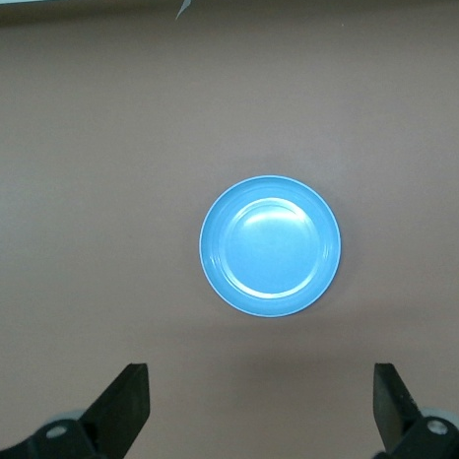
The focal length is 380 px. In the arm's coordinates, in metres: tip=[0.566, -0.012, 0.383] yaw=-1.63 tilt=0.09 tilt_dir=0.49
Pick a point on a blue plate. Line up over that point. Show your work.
Blue plate: at (270, 245)
Going straight down, the gripper lands at: (292, 266)
Offset right in the picture ≈ -0.032 m
Offset up in the picture ≈ 0.030 m
Picture right, in the arm's axes = (cos(yaw), sin(yaw)) = (cos(-1.63), sin(-1.63)) = (-0.059, -0.998)
Picture up, in the arm's axes = (-sin(yaw), cos(yaw)) = (0.998, -0.059)
Move = offset right × picture right + offset up × picture up = -0.032 × (-0.059, -0.998) + 0.030 × (0.998, -0.059) = (0.032, 0.030) m
Goal = tip + move = (0.566, -0.012) + (0.032, 0.030) = (0.598, 0.018) m
Distance to move = √(0.032² + 0.030²) = 0.044 m
Lined up before the move (within 0.02 m)? 0.044 ≥ 0.02, so no
